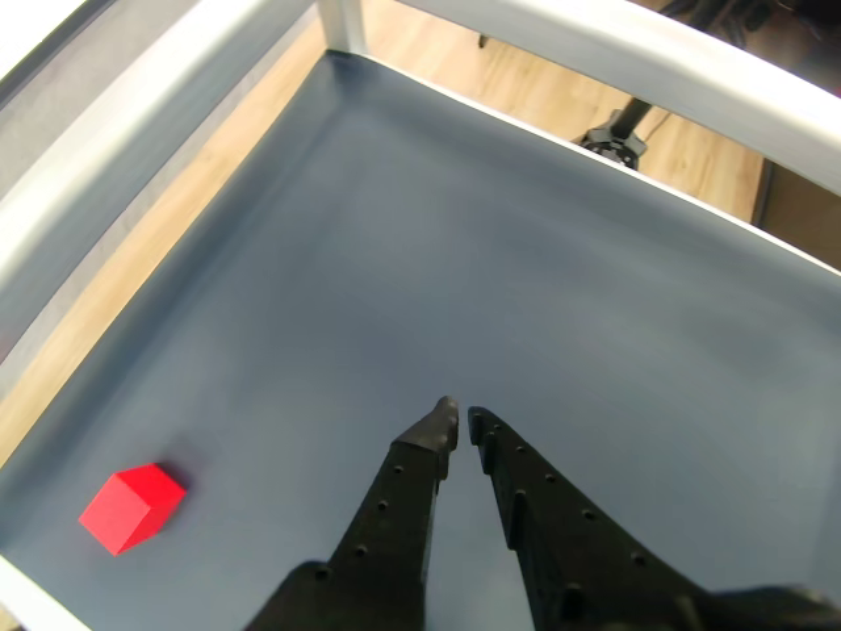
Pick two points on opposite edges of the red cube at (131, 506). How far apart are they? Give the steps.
Physical size: about 4.2 cm
Edge pixels: (105, 484), (159, 530)
Apparent size = sqrt((159 - 105)^2 + (530 - 484)^2) = 71 px
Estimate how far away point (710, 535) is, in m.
0.200
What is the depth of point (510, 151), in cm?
26.4
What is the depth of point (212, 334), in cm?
22.4
